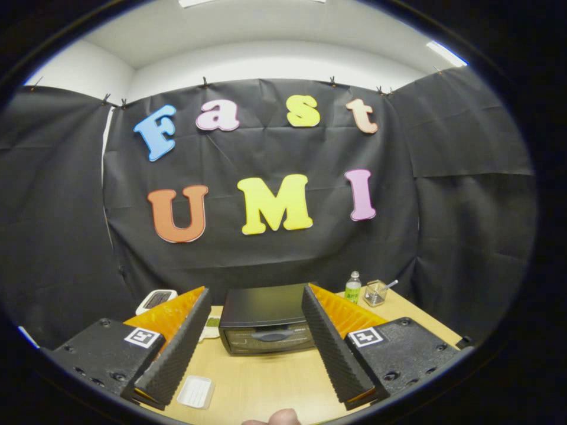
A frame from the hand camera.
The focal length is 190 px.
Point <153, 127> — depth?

82.1 centimeters from the camera.

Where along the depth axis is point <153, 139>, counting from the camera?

82.9 centimeters, roughly.

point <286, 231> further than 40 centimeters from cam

Yes.

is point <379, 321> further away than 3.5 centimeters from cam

Yes.

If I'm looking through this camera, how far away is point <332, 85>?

Its depth is about 104.4 centimeters.

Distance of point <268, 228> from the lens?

Roughly 92.9 centimeters from the viewpoint.

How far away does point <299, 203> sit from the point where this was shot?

Roughly 97.2 centimeters.

